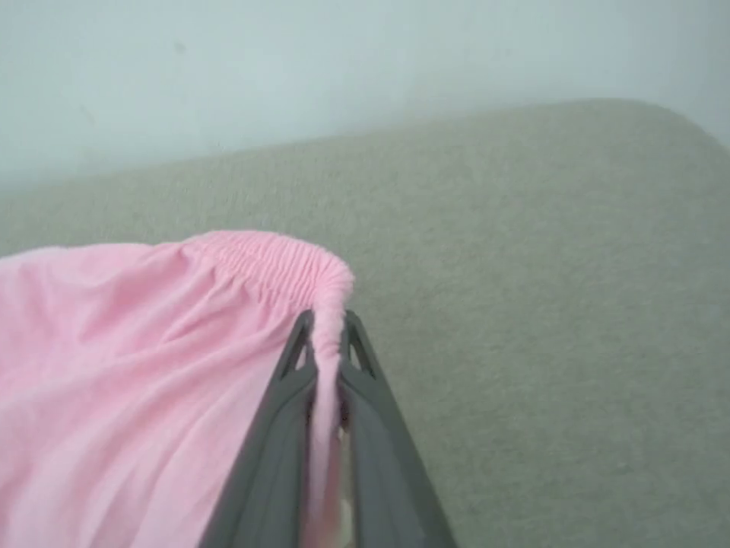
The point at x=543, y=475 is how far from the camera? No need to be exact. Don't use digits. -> seventeen centimetres
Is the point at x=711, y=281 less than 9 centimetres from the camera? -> nope
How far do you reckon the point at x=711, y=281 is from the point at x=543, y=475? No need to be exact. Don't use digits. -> sixteen centimetres
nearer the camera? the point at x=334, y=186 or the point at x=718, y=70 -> the point at x=334, y=186
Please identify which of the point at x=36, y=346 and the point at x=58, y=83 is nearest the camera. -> the point at x=36, y=346
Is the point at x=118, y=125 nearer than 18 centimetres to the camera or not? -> nope
